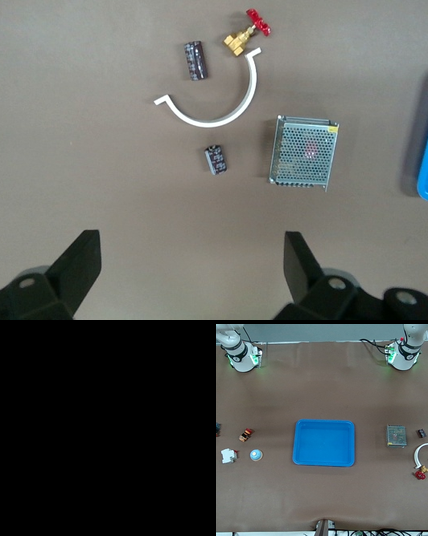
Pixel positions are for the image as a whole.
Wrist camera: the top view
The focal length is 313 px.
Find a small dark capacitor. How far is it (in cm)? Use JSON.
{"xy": [216, 158], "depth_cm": 55.3}
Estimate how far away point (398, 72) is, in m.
0.572
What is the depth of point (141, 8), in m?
0.510
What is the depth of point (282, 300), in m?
0.668
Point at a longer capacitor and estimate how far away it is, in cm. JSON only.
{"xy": [196, 61], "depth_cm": 51.0}
